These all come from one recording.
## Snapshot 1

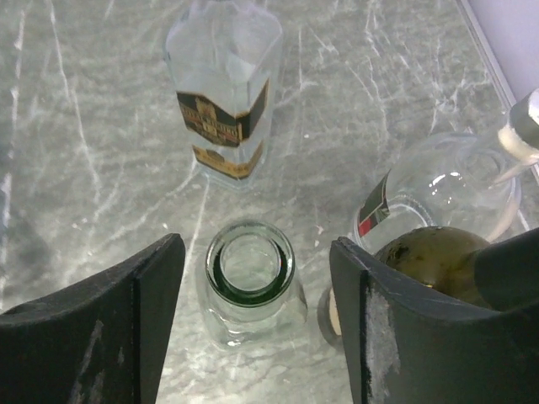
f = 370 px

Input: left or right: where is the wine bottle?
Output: right
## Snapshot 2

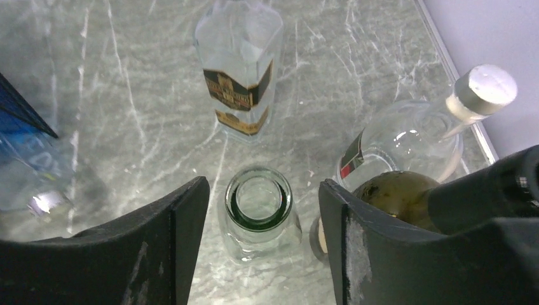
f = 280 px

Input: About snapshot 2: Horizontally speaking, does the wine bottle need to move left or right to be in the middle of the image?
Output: left
